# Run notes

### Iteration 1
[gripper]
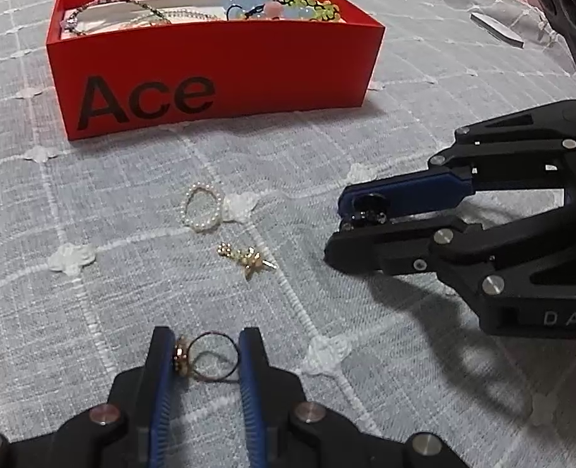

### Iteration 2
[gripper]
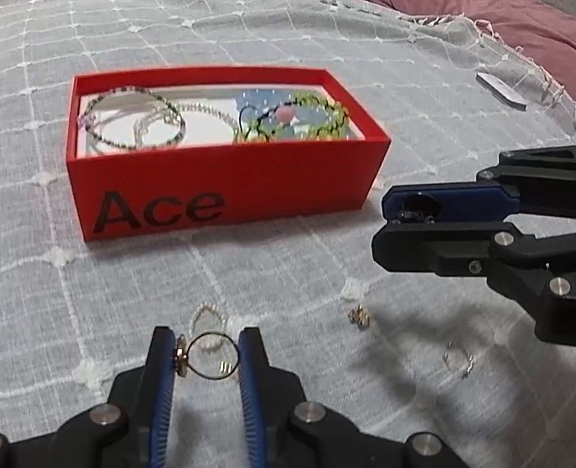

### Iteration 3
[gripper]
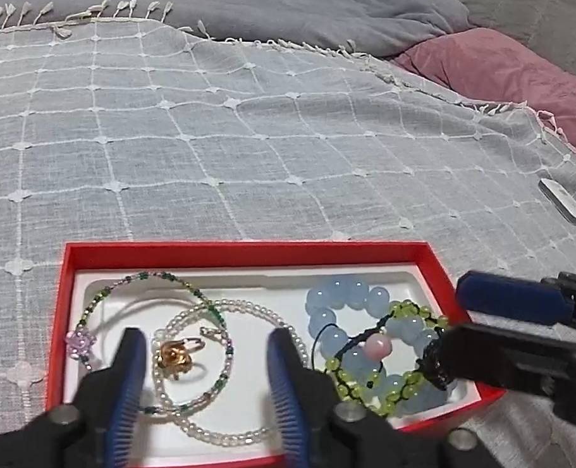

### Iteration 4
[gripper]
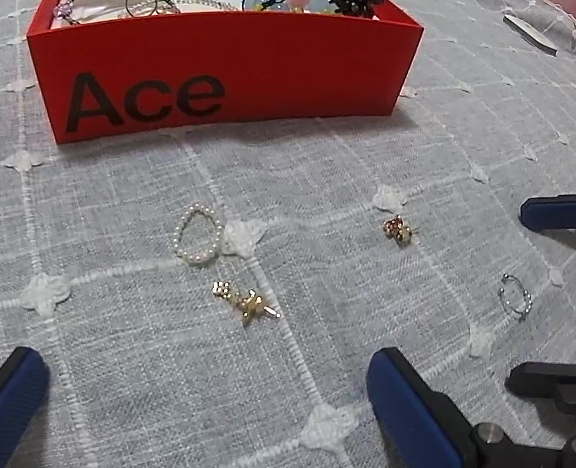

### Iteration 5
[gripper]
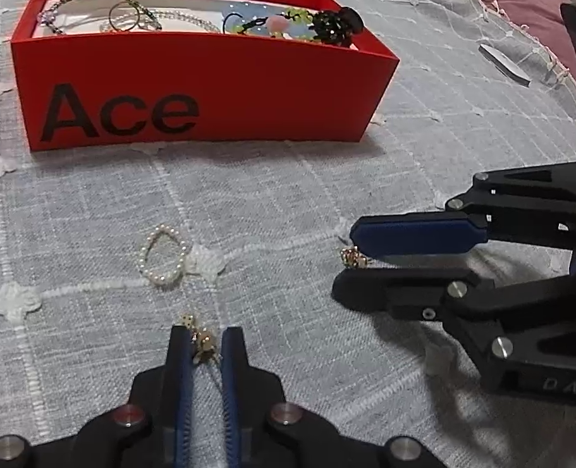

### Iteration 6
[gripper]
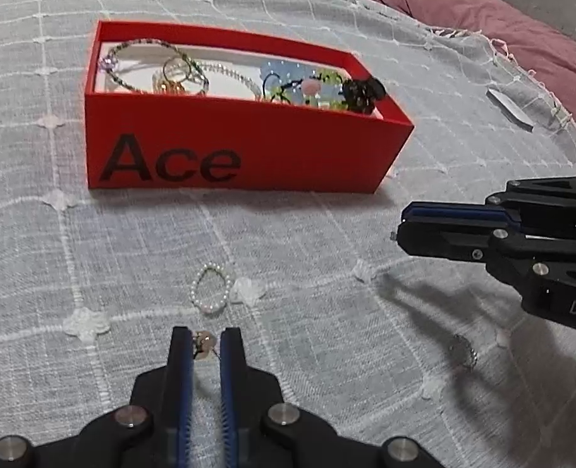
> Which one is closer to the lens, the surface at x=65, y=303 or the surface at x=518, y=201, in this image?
the surface at x=65, y=303
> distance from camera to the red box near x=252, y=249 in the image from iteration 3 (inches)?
6.6 inches
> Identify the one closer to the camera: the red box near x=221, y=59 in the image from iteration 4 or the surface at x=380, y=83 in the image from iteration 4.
the red box near x=221, y=59 in the image from iteration 4
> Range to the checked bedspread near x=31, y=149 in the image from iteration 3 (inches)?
10.4 inches
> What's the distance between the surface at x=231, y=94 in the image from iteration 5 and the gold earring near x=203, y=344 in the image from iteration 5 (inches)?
4.3 inches
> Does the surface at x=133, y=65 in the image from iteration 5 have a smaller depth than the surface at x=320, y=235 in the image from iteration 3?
yep
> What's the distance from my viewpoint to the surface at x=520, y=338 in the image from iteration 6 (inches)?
8.5 inches
